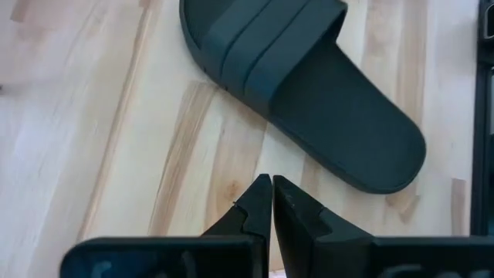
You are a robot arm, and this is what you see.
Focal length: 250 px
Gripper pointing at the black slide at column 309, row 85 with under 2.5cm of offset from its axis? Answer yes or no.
no
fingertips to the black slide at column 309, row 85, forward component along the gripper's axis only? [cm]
14.3cm
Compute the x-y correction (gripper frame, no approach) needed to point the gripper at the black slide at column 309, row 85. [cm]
right 4.7cm, then up 2.5cm
